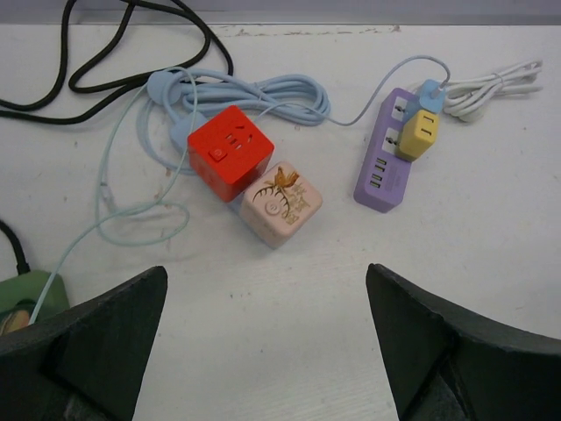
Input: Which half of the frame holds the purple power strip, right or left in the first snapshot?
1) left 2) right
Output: 2
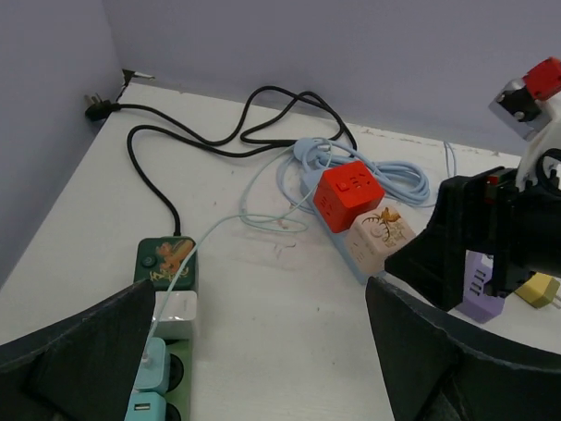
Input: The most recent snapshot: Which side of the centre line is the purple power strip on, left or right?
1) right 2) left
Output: 1
